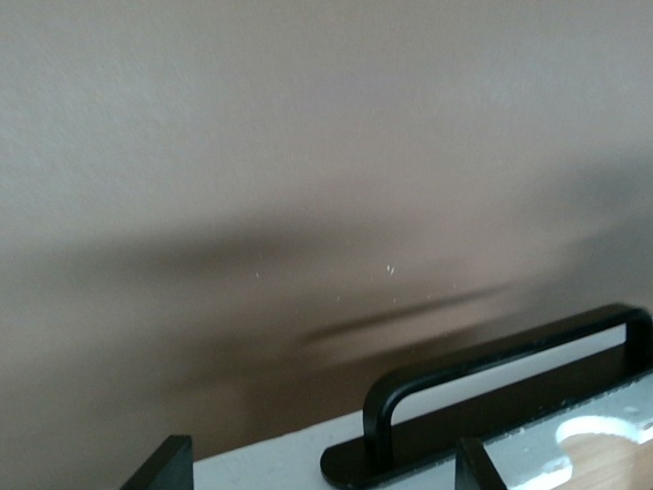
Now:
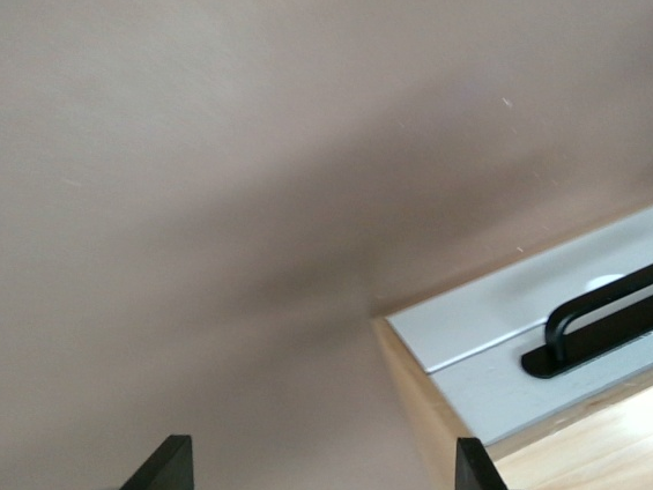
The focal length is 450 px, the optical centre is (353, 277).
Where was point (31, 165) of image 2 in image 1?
out of view
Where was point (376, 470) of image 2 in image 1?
out of view
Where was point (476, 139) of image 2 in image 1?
[348, 308]
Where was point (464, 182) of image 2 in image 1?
[327, 354]
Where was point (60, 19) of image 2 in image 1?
out of view
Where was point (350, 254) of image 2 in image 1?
[164, 431]
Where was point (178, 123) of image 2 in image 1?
out of view
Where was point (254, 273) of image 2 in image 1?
[7, 449]
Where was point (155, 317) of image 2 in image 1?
out of view
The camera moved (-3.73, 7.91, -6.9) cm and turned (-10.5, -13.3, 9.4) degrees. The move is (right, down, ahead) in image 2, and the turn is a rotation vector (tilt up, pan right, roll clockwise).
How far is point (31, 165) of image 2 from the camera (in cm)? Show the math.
In image 1: out of view, so can't triangulate
Depth ≈ 32.2 cm
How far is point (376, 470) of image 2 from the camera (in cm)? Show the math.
In image 1: out of view, so can't triangulate
Depth ≈ 49.0 cm
